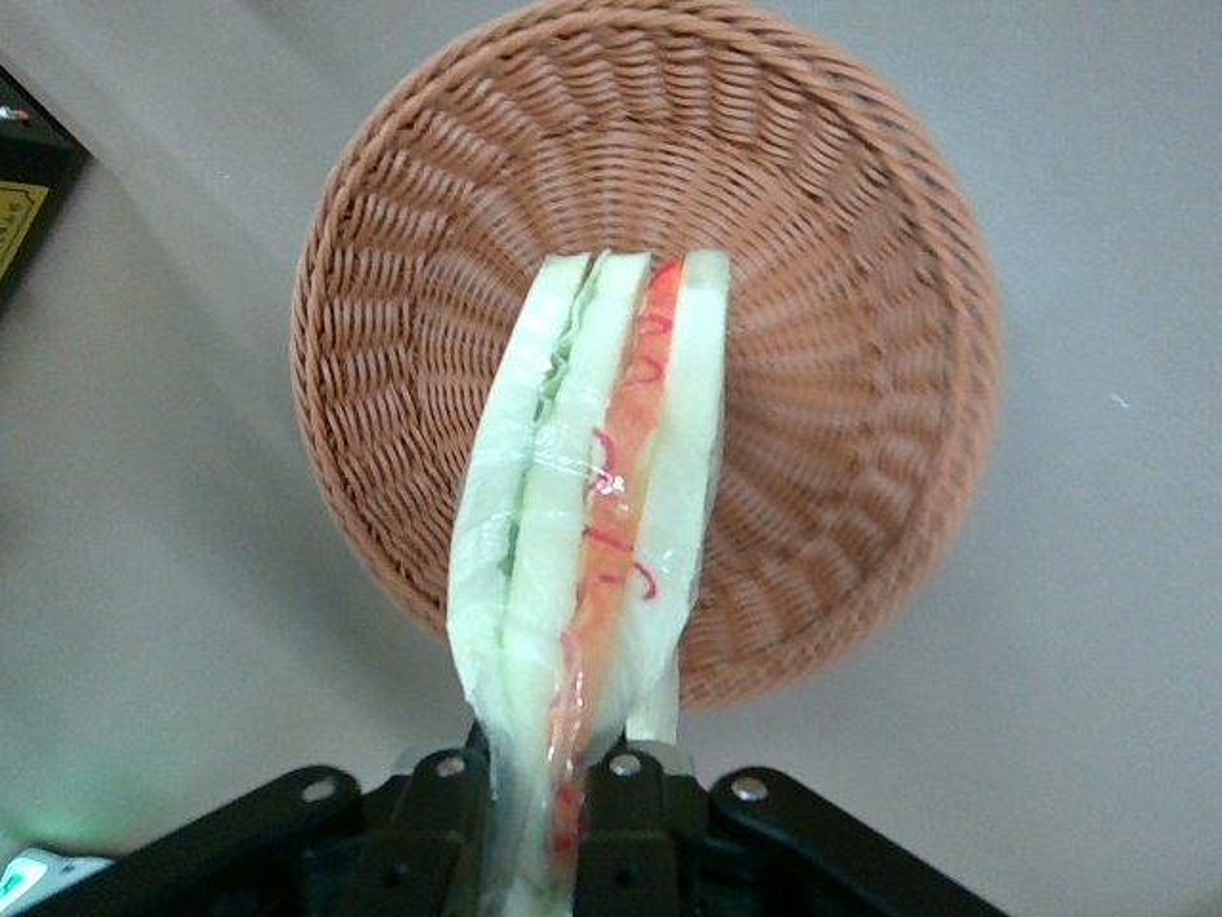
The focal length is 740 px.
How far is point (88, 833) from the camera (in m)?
0.508
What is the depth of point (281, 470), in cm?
40.7
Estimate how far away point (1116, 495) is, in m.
0.322
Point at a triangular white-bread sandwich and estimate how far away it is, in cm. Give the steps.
Location: (592, 469)
Endpoints: (451, 557), (694, 597)
Span in the image = √((694 - 451)² + (597 - 557)²) = 246 px
Real span ≈ 4.9 cm
Depth = focal length × real span / span in the image = 740 × 4.9 / 246 = 14.7 cm
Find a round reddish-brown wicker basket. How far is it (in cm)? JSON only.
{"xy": [669, 128], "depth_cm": 31.3}
